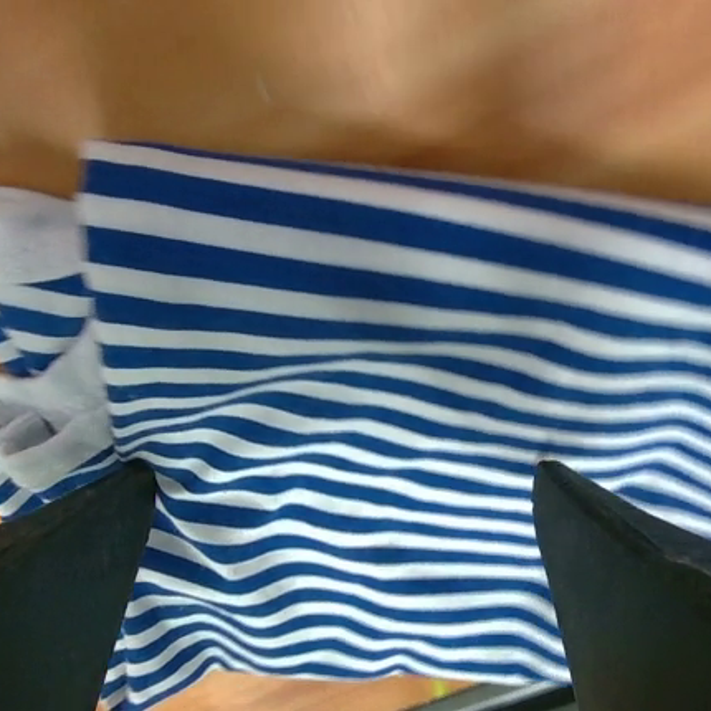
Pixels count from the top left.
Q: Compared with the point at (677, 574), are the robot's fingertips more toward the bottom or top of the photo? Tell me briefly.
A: The robot's fingertips are closer to the top edge than the point at (677, 574).
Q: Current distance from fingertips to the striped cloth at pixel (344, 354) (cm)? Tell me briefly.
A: roughly 3.8 centimetres
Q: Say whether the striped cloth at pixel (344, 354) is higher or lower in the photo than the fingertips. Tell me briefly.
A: In the photo, the striped cloth at pixel (344, 354) appears higher than the fingertips.
